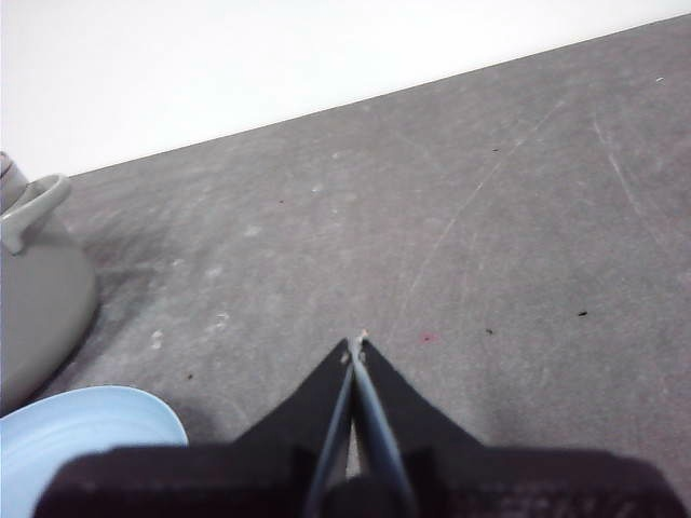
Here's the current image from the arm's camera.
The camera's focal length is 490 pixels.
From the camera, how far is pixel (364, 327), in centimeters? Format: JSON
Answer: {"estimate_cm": 31.8}
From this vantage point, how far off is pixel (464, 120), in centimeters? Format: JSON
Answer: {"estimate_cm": 55.4}
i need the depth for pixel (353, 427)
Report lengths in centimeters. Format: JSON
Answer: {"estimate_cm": 12.3}
